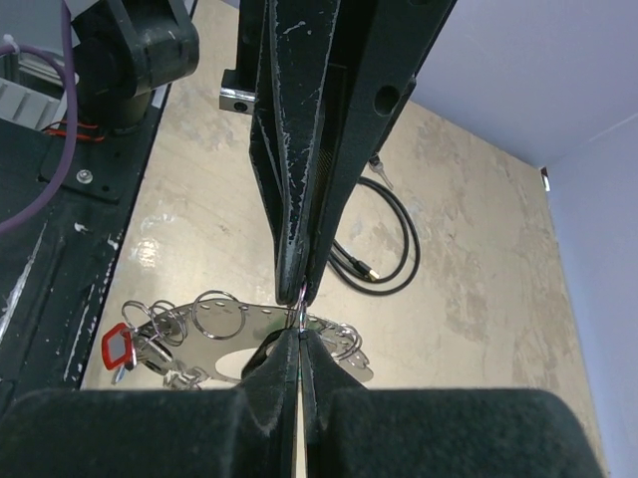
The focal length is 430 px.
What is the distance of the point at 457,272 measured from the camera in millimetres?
621

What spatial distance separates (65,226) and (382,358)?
1.155 ft

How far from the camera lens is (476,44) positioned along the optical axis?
0.671 metres

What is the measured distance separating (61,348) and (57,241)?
9.1cm

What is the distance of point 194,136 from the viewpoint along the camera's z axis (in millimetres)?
482

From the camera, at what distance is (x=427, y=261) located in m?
0.598

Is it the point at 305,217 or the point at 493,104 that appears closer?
the point at 305,217

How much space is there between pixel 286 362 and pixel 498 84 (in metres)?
0.759

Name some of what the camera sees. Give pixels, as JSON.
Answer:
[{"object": "keyring", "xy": [340, 344]}, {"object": "red tag", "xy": [118, 348]}]

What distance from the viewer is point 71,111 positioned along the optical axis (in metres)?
0.326

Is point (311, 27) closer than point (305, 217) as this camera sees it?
Yes

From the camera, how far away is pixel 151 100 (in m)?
0.466

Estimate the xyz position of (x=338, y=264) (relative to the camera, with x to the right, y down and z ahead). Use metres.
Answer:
(0.023, 0.030, 0.514)

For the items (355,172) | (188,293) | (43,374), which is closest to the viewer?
(355,172)

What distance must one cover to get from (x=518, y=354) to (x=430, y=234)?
0.213m

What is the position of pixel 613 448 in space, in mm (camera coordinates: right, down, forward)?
(443, 316, 653)

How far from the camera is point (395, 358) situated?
505mm

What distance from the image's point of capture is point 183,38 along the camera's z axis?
0.345m
